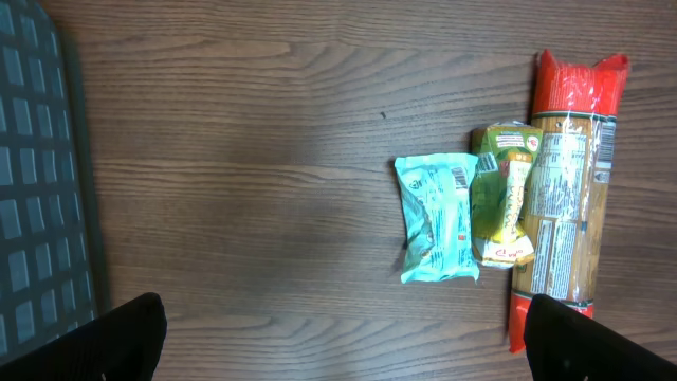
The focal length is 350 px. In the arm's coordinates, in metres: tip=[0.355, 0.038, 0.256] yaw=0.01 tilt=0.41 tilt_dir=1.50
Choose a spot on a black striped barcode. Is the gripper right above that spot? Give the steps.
Black striped barcode: at (605, 158)
Spot straight below the gripper: (330, 211)
Gap right in the picture ~ 0.264 m
Gap up in the picture ~ 0.057 m
Picture right, in the arm's axes = (cos(yaw), sin(yaw)) = (cos(0.01), sin(0.01)) = (1.000, 0.010)
Picture up, in the arm's axes = (-sin(yaw), cos(yaw)) = (-0.010, 1.000)
Move = gap right * picture right + gap up * picture up = 0.264 * (1.000, 0.010) + 0.057 * (-0.010, 1.000) = (0.263, 0.060) m
New position = tip + move = (0.355, 0.038) + (0.263, 0.060) = (0.618, 0.098) m
Length of the move = sqrt(0.263**2 + 0.060**2) = 0.270 m
Lined up (within 0.02 m)? 0.270 >= 0.02, so no
